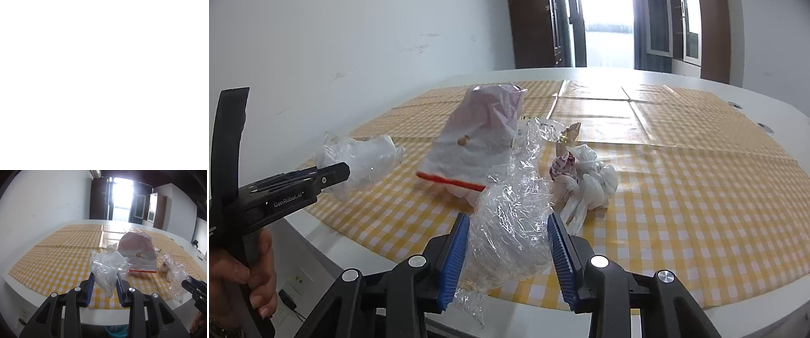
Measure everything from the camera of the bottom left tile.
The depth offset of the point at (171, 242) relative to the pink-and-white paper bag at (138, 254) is 34.2 centimeters.
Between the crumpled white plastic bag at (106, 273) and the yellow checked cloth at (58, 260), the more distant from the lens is the yellow checked cloth.
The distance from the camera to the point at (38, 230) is 46.5 centimeters.
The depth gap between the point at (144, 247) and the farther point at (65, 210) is 60.8 centimeters.
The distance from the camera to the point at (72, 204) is 98.9 centimeters.
